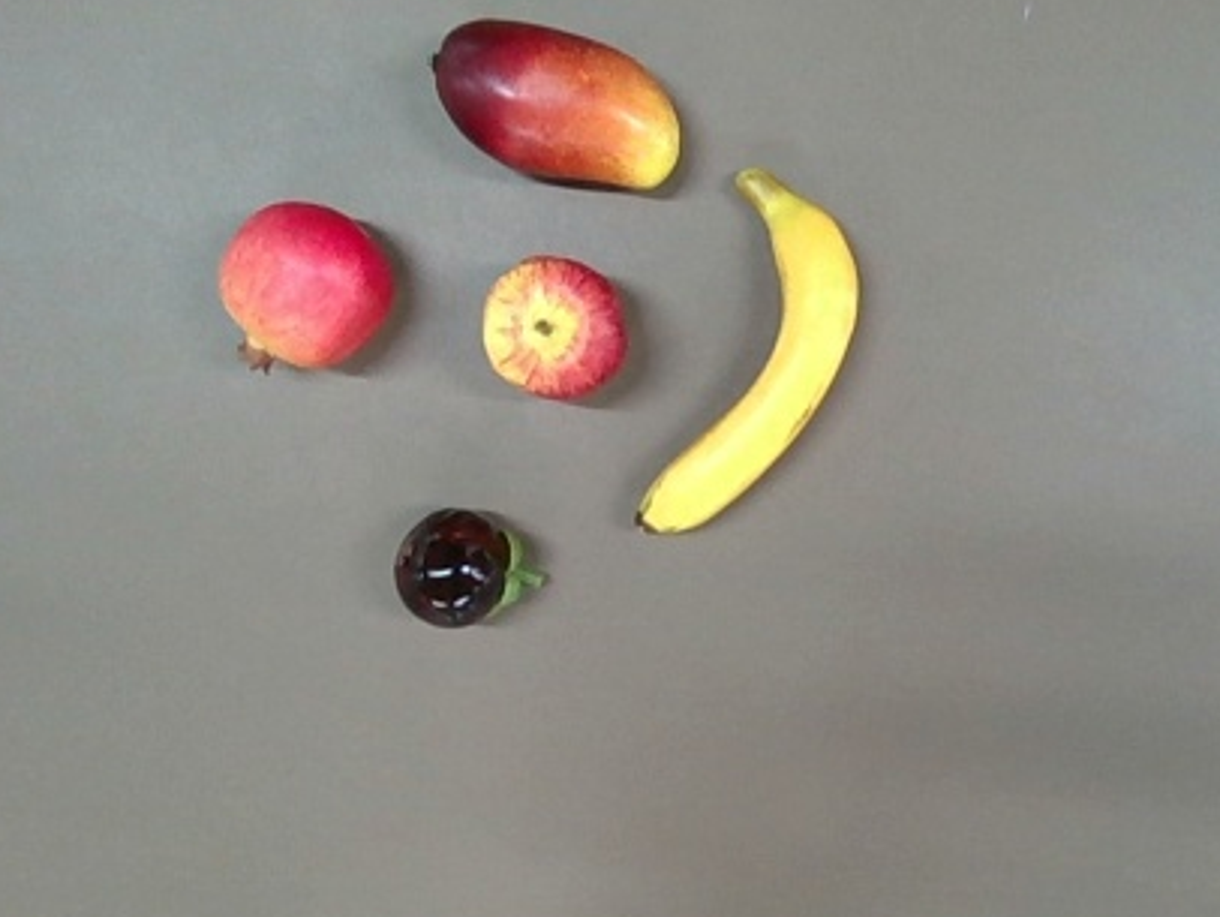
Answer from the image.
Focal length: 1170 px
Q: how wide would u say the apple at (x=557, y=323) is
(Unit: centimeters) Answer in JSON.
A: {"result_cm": 6.6}
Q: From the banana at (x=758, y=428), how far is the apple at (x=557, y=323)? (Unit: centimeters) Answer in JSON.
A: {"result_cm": 11.3}
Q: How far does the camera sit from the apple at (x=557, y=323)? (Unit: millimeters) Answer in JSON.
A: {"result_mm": 553}
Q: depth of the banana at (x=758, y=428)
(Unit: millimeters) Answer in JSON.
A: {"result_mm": 593}
